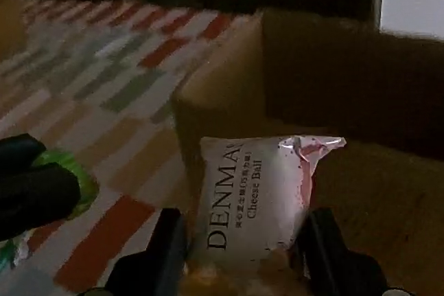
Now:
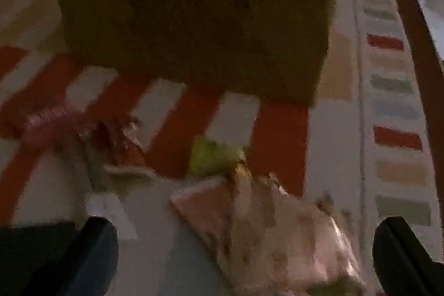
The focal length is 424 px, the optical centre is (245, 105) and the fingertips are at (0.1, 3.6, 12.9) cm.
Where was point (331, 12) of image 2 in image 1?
out of view
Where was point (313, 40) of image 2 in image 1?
out of view
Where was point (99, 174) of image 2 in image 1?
out of view
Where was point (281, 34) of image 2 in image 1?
[440, 264]
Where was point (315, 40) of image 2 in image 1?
out of view
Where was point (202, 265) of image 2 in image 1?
out of view
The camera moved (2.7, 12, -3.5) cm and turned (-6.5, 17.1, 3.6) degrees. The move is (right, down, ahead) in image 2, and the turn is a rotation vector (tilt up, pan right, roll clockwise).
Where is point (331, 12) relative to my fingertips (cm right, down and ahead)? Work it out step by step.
Match in image 1: out of view, so can't triangulate
Estimated depth ≈ 28.9 cm
Right of the camera ≈ 6.0 cm
Down from the camera ≈ -6.5 cm
From the fingertips = (right, down, depth) - fingertips = (6.0, -6.5, 28.9) - (0.1, 3.6, 12.9) = (5.9, -10.1, 16.0) cm
Is that point where the fingertips would close? no
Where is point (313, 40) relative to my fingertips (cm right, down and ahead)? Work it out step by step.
Match in image 1: out of view, so can't triangulate
Estimated depth ≈ 30.7 cm
Right of the camera = (x - centre x) × depth / focal length = (313 - 245) × 30.7 / 424 = 4.9 cm
Down from the camera = (y - centre y) × depth / focal length = (40 - 105) × 30.7 / 424 = -4.7 cm
From the fingertips = (right, down, depth) - fingertips = (4.9, -4.7, 30.7) - (0.1, 3.6, 12.9) = (4.8, -8.3, 17.8) cm
Is that point where the fingertips would close? no
